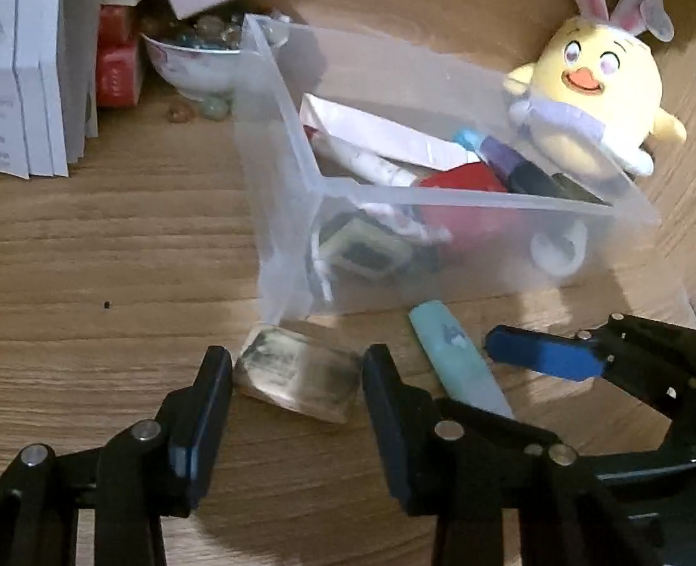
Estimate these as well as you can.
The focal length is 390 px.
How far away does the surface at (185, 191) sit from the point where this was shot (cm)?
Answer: 19.0 centimeters
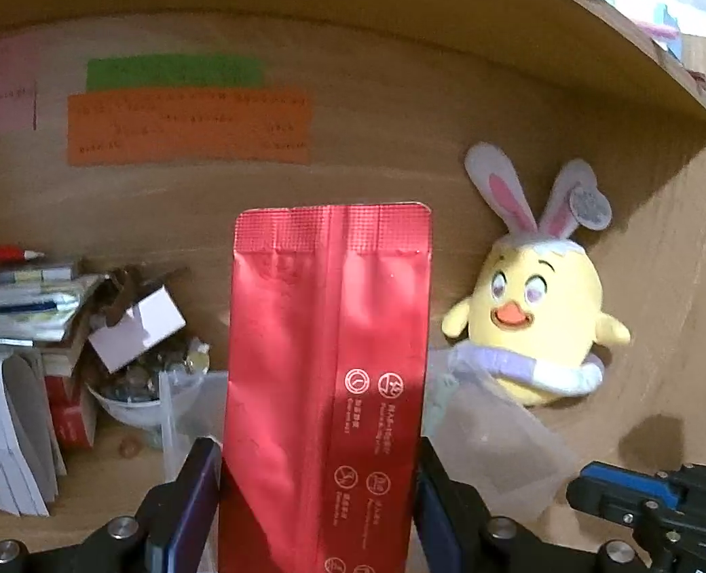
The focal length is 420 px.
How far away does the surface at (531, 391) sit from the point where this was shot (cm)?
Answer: 37.1 centimeters
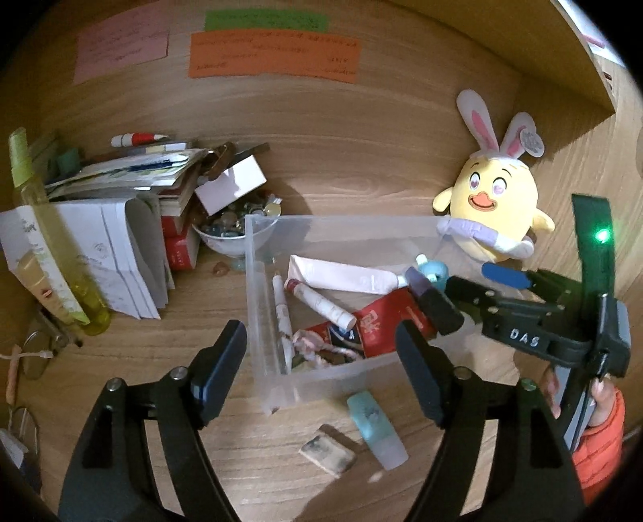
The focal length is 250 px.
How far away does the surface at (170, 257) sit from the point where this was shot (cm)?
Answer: 23.0 centimeters
